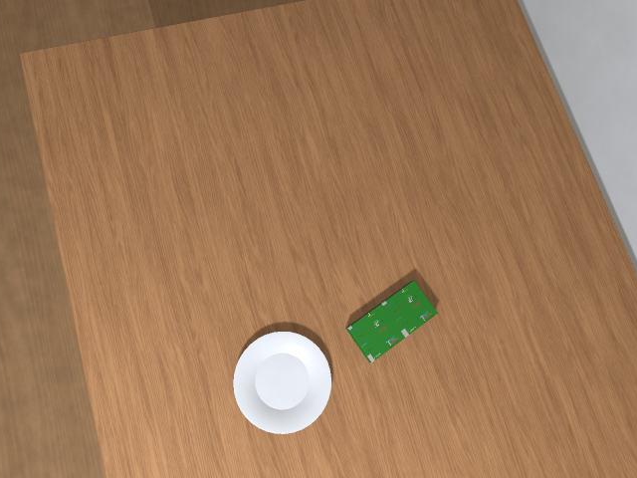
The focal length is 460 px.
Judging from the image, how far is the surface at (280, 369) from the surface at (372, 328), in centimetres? 16
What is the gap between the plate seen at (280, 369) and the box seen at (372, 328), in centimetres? 6
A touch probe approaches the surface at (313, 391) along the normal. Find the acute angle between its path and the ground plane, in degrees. 67
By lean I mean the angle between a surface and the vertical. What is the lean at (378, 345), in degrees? 90
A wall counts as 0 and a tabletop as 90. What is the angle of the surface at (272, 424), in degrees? 77
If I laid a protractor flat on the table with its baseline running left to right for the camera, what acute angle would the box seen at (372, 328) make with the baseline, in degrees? 35
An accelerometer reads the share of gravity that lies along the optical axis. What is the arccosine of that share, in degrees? 15
